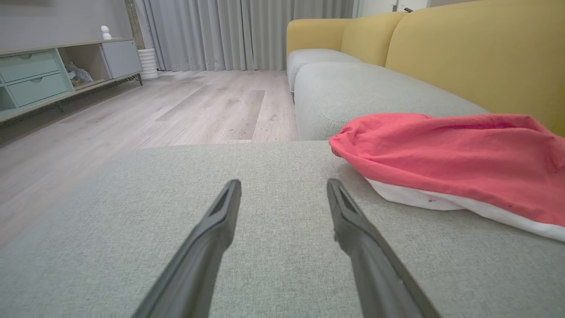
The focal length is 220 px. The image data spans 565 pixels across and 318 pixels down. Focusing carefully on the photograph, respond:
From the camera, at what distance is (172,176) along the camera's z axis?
0.292 metres

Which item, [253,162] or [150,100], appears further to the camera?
[150,100]

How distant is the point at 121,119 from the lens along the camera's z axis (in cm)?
152.9

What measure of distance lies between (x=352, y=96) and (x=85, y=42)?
7.469ft

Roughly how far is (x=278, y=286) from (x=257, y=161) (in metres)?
0.189

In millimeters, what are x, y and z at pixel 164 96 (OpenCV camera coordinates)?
(-1132, -699, 2053)

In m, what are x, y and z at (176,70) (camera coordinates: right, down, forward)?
(-1.672, -1.546, 3.352)

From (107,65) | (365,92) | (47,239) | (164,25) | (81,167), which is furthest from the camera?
(164,25)

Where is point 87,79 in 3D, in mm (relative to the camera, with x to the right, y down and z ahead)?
(-1771, -812, 1881)

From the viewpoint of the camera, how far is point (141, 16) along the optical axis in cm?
276.4

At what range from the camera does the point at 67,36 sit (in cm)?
181.8

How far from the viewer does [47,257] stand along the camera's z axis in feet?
0.618

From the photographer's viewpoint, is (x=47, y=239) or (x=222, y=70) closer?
(x=47, y=239)

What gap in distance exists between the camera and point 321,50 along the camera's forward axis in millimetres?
2326

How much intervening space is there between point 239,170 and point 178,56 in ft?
12.298

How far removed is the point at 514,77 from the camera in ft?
1.984

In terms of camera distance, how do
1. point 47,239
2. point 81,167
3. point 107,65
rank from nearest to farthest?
point 47,239 → point 81,167 → point 107,65

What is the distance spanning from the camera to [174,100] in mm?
1922

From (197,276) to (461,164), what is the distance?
26.9 centimetres

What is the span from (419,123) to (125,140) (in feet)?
4.836

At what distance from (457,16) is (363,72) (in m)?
0.412

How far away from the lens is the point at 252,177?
0.911ft

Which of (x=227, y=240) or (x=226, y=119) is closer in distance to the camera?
(x=227, y=240)
